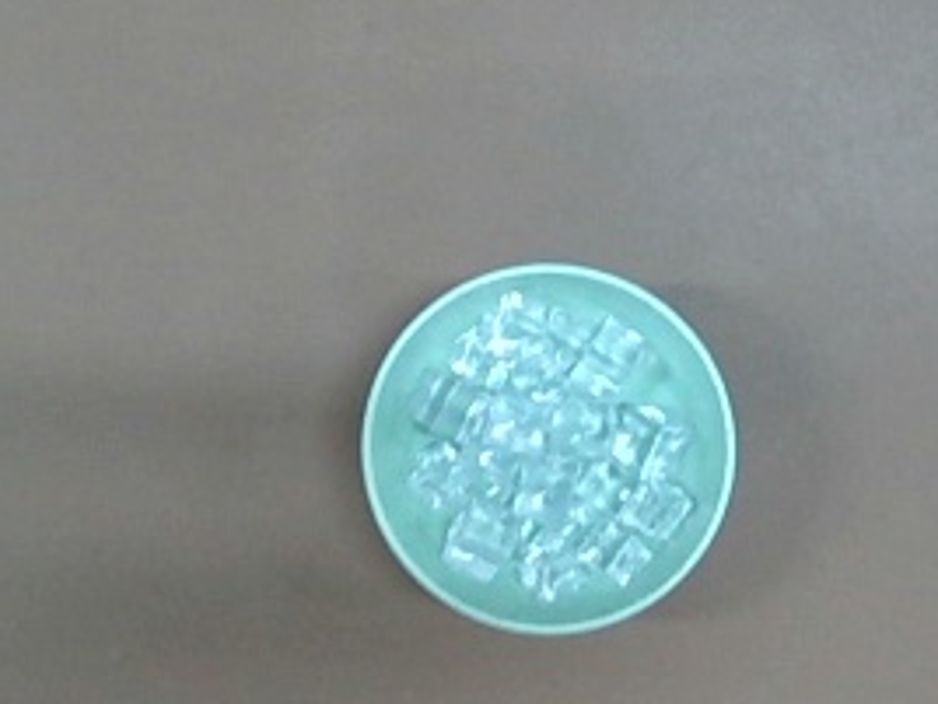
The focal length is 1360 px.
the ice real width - 102 mm
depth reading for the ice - 522 mm
